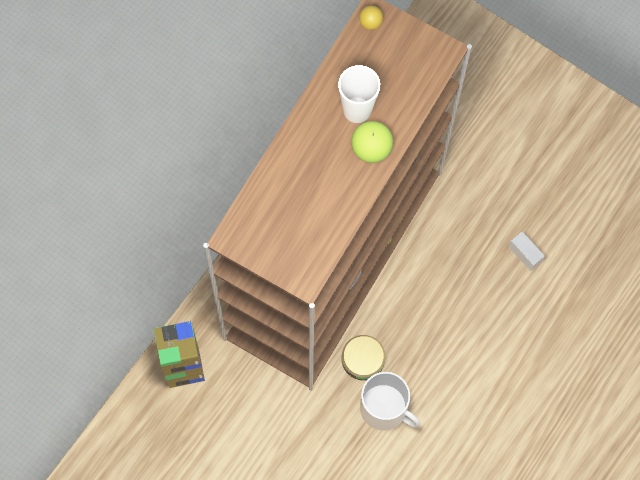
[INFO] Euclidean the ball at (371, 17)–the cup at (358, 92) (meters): 0.13
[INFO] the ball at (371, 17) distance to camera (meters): 2.67
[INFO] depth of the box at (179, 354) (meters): 2.98
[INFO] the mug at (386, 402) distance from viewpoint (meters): 3.16
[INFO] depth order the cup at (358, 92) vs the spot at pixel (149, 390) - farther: spot at pixel (149, 390)
